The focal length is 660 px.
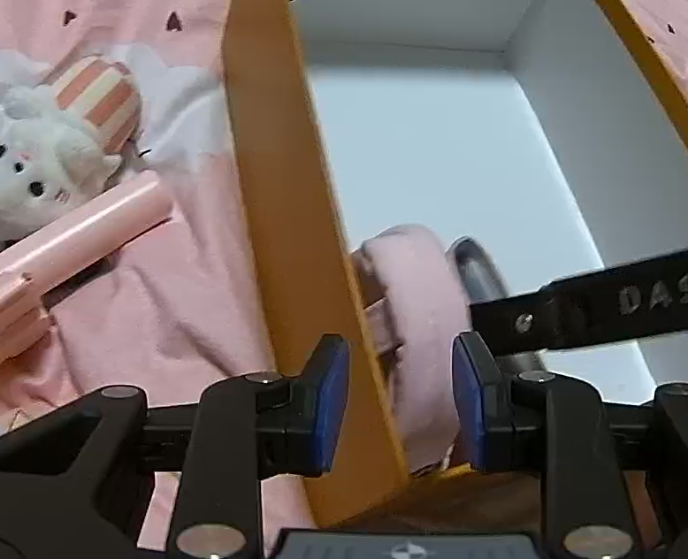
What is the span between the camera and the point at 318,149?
9.04 inches

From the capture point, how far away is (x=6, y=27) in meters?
0.335

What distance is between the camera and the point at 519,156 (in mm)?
426

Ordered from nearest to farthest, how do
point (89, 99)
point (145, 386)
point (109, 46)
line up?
point (145, 386) → point (89, 99) → point (109, 46)

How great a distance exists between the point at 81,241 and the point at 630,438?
0.272m

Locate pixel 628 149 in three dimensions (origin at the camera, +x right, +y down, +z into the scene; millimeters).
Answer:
(170, -75, 365)

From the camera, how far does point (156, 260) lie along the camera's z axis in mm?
311

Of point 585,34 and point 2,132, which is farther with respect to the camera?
point 585,34

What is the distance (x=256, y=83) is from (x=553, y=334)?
0.205 m

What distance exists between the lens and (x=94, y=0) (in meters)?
0.374

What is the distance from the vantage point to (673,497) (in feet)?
0.265

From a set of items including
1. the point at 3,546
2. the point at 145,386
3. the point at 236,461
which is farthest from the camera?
the point at 145,386

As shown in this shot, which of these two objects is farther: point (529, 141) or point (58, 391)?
point (529, 141)

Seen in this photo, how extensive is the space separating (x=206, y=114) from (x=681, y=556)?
0.355m

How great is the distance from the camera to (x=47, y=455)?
0.287 feet

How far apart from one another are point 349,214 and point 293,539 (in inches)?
11.85

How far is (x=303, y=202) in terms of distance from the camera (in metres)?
0.248

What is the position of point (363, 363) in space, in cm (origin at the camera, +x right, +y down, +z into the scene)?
(0.6, 2.6, 19.9)

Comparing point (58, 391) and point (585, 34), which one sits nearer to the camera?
point (58, 391)

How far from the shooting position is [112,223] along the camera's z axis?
31.1 centimetres

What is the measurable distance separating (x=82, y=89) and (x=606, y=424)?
1.026 feet

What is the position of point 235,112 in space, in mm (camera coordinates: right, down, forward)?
(-62, -92, 359)

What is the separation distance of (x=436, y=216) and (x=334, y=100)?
97 mm
